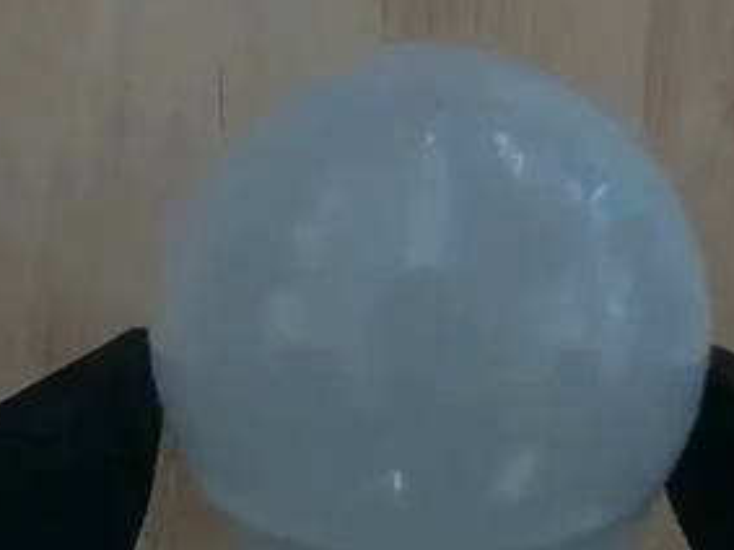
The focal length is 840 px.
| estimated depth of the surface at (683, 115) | 0.126 metres |
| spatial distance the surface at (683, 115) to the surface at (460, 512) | 0.067 metres |
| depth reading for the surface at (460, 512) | 0.102 metres |
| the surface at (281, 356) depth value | 0.104 metres |
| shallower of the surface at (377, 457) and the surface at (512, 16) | the surface at (377, 457) |
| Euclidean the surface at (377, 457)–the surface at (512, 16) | 0.067 metres |
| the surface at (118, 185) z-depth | 0.120 metres |
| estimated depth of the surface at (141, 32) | 0.120 metres |
